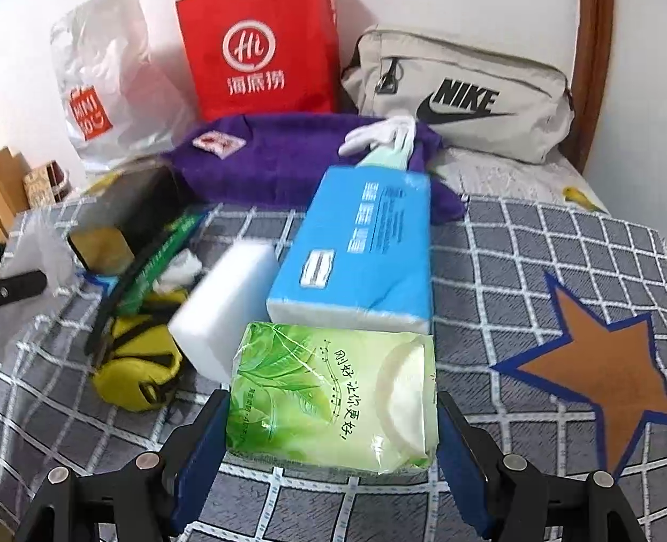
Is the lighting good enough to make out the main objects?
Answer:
Yes, it's bright and fairly even, though some white areas look a bit washed out.
Relative to the camera, is the green tissue pack at 333,396 nearer than the checked bed cover at 566,267? Write 1 for yes and 0 for no.
Answer:
1
Depth estimate for the spot at pixel 230,320, please.
Answer:
0.171 metres
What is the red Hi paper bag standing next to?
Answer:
It's between a white plastic bag on its left and a pale Nike bag on its right.
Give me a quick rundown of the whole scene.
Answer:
A two-jawed gripper is at the bottom of the frame, with a green and white packet between its jaws, over a grey checked cloth with a star design. Around it are a blue pack, a white block and a yellow and black item. Bags and a folded purple cloth sit at the back against a pale wall.
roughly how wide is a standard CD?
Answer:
A standard CD is 12 cm across.
